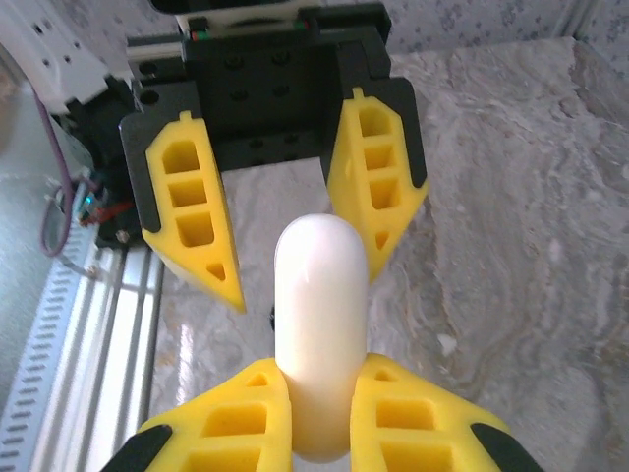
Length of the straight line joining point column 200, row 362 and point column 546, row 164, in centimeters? ~50.2 cm
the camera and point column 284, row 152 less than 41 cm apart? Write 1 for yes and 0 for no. 1
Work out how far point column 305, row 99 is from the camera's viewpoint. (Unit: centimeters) ~15.3 cm
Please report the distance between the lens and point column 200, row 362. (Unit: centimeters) ~38.0 cm
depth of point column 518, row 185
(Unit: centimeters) ~49.7 cm
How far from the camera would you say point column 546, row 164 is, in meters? ~0.516 m
